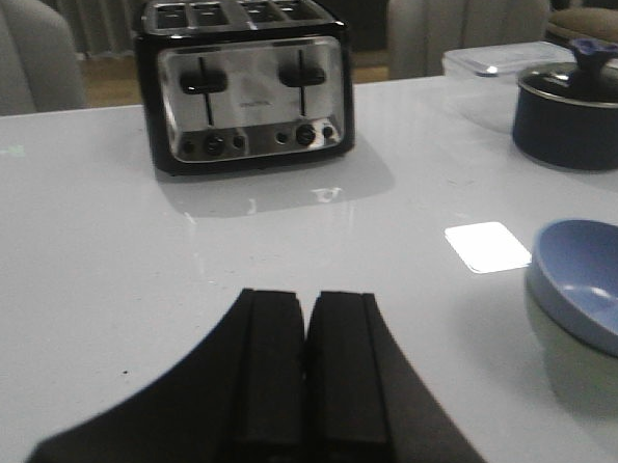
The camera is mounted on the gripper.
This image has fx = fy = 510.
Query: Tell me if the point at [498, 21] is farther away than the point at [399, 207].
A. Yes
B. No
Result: A
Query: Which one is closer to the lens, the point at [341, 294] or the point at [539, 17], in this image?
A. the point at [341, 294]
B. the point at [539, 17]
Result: A
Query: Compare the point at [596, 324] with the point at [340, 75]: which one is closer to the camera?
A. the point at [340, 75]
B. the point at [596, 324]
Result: B
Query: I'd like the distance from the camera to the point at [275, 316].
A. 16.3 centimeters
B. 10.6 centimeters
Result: B
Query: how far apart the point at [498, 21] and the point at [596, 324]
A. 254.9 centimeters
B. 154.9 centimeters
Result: B
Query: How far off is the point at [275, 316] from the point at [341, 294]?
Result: 1.7 centimeters
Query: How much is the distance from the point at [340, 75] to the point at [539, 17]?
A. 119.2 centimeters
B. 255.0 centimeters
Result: A
